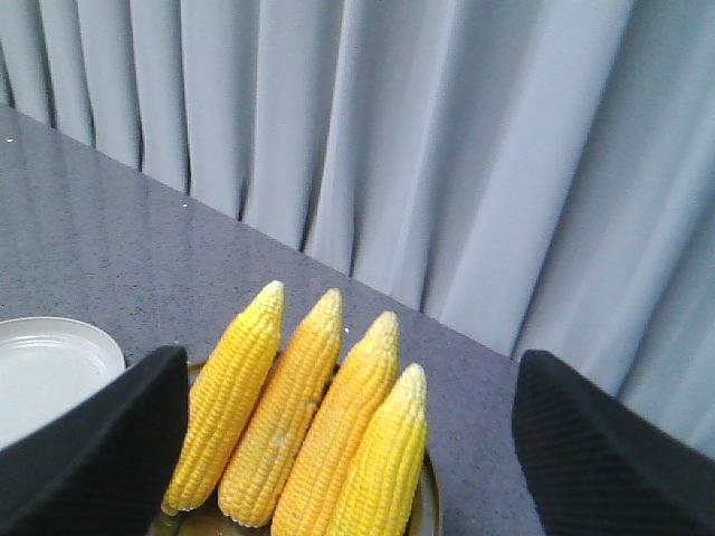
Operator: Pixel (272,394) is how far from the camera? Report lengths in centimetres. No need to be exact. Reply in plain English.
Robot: In this image, the depth of pixel (272,394) is roughly 41 centimetres.
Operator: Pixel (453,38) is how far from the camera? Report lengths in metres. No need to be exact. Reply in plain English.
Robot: Pixel (453,38) has a depth from the camera of 0.59 metres.
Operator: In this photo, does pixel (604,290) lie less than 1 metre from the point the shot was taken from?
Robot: yes
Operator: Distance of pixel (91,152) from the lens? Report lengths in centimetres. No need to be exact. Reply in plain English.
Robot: The distance from the camera to pixel (91,152) is 105 centimetres.
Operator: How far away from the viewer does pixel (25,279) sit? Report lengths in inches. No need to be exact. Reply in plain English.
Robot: The range from the camera to pixel (25,279) is 28 inches.
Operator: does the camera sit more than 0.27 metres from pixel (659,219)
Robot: yes
